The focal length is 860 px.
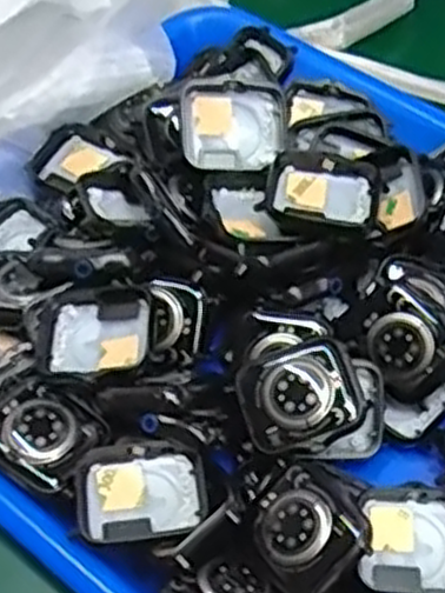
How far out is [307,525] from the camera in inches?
10.94

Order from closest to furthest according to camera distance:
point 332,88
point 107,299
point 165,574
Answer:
point 165,574 → point 107,299 → point 332,88

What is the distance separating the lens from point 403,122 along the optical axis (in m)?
0.38

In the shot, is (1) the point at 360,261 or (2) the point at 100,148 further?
(2) the point at 100,148

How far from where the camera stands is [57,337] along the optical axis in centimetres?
33.2

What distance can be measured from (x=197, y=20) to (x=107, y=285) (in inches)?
6.41

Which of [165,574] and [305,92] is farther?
[305,92]

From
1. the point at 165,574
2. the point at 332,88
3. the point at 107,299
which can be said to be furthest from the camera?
the point at 332,88

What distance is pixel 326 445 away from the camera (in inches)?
11.83

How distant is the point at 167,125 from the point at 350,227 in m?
0.09

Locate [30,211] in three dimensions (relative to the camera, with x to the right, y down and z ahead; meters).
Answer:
(-0.083, -0.036, 0.397)

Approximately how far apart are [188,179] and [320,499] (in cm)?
14.1

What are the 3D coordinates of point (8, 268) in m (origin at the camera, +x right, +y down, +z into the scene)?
(-0.085, -0.010, 0.362)

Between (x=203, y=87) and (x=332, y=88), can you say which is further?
(x=332, y=88)

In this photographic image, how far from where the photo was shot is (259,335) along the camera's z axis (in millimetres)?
323

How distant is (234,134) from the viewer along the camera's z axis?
0.36 metres

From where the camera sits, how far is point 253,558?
286mm

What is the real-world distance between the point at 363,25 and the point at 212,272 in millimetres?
187

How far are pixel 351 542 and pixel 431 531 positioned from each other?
3.6 centimetres

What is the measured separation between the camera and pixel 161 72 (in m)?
0.41

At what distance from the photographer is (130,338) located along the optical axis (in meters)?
0.33

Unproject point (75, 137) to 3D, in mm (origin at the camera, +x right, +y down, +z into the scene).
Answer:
(-63, -69, 402)

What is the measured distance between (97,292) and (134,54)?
0.400ft
